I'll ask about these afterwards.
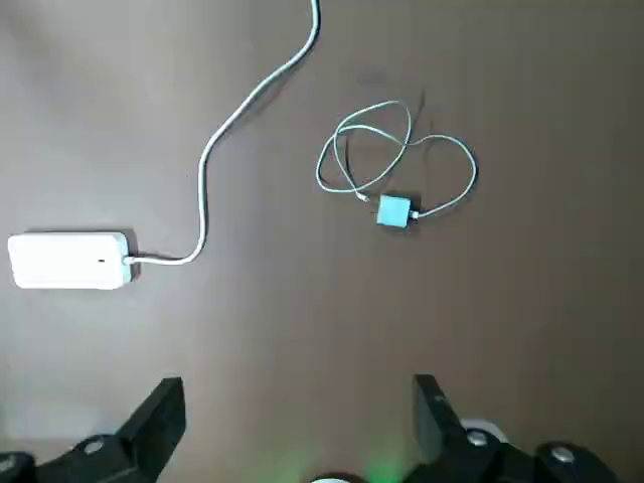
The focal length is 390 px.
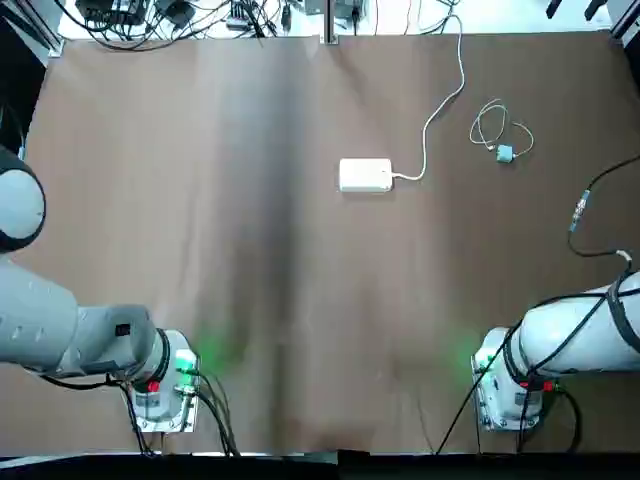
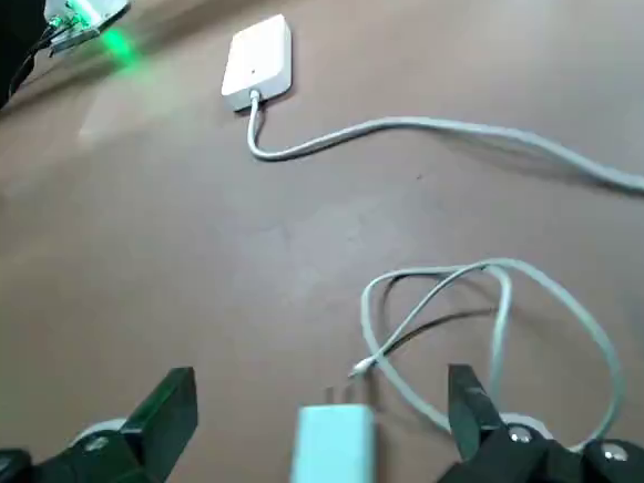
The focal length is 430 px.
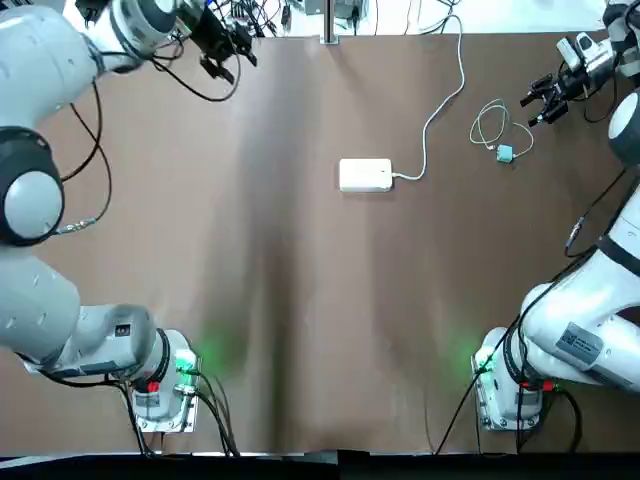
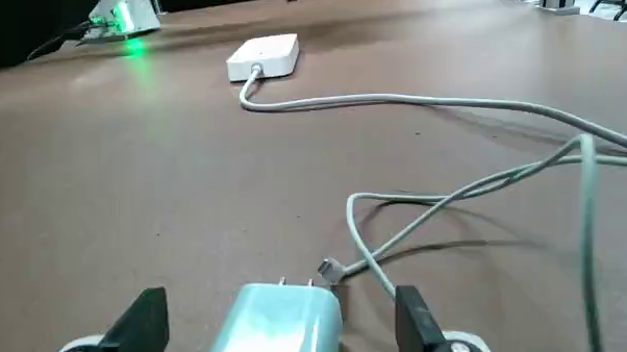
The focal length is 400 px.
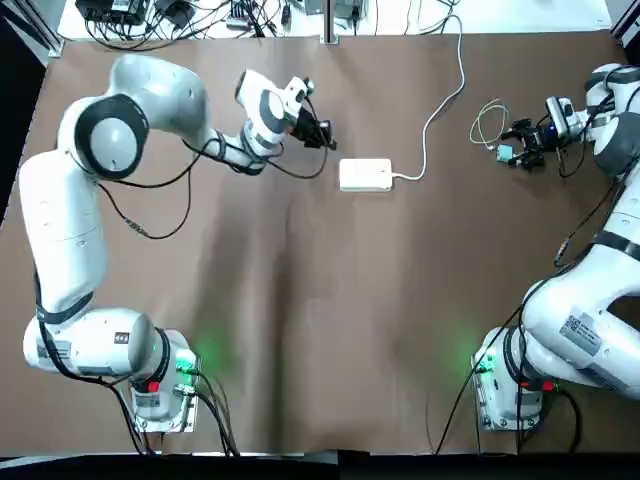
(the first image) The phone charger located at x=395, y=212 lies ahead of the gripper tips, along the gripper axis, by 42.5 cm.
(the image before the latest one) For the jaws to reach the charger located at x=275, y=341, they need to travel 0.2 cm left, 0.8 cm down and 2.1 cm back.
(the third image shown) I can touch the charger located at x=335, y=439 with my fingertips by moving 0.0 cm right, 7.8 cm down and 7.5 cm forward.
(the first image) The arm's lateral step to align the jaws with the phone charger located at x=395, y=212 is 11.3 cm right.
